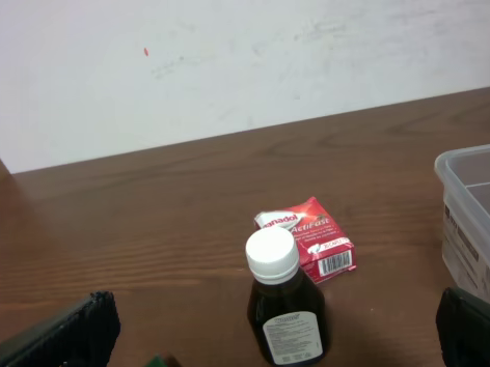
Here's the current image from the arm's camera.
In gripper-forward terms, how far away is the dark bottle from the tips?
A: 46mm
B: 83mm
B: 83mm
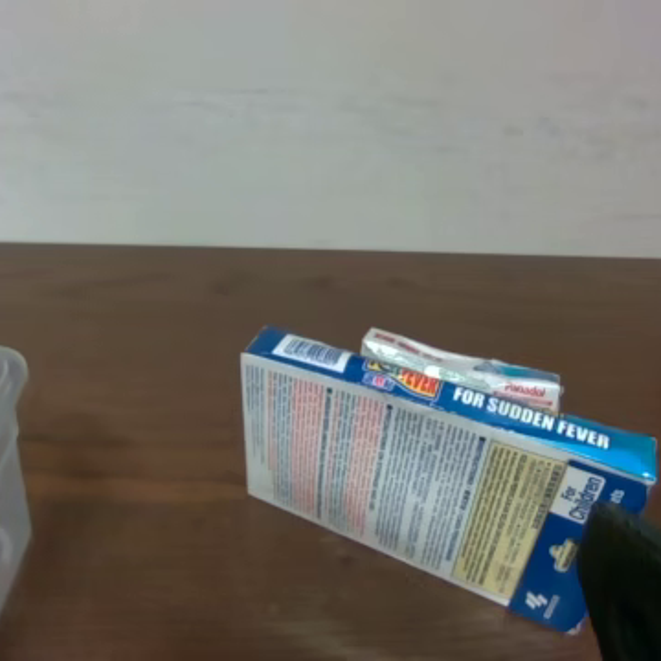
In gripper-forward terms, how far away is the box at (454, 476) from the tips?
A: 267mm
B: 127mm
C: 564mm
D: 1190mm
B: 127mm
